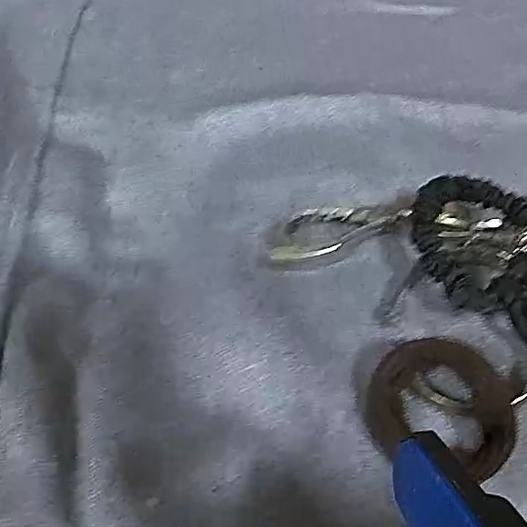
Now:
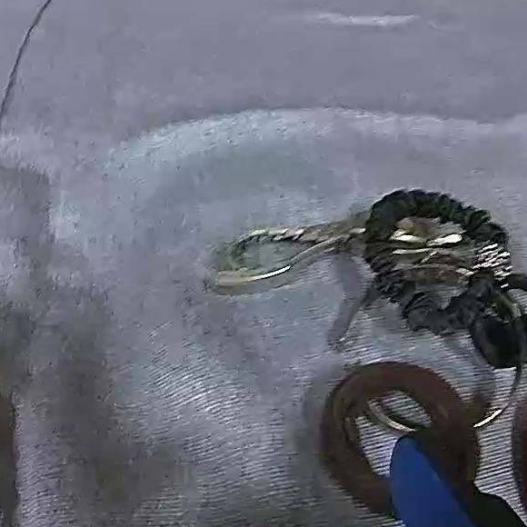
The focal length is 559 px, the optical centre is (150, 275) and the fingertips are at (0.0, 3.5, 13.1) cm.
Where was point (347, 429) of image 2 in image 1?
[392, 401]
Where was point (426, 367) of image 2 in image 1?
[467, 345]
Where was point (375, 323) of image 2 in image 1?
[420, 302]
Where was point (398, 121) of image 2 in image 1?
[443, 108]
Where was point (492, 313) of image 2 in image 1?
out of view
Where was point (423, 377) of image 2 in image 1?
[465, 354]
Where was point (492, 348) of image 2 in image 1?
out of view
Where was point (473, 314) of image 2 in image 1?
[513, 295]
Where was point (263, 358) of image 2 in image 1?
[315, 331]
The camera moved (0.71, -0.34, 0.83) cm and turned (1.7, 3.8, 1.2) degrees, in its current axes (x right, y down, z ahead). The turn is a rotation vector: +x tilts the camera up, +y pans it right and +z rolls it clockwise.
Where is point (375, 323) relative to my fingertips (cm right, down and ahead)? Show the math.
Same point in image 1: (420, 302)
Lens distortion: too large to triangulate
Depth by eye ~ 17.5 cm
Right of the camera ~ 7.5 cm
Down from the camera ~ 1.6 cm
Offset = (right, down, depth) - fingertips = (7.5, 1.6, 17.5) - (0.0, 3.5, 13.1) = (7.5, -1.9, 4.4) cm
Between the fingers? no
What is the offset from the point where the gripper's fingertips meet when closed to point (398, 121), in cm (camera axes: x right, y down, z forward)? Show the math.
Same point in image 1: (443, 108)
Lens distortion: too large to triangulate
Depth by eye ~ 23.6 cm
Right of the camera ~ 11.6 cm
Down from the camera ~ -7.2 cm
Offset = (right, down, depth) - fingertips = (11.6, -7.2, 23.6) - (0.0, 3.5, 13.1) = (11.6, -10.7, 10.5) cm
Between the fingers? no
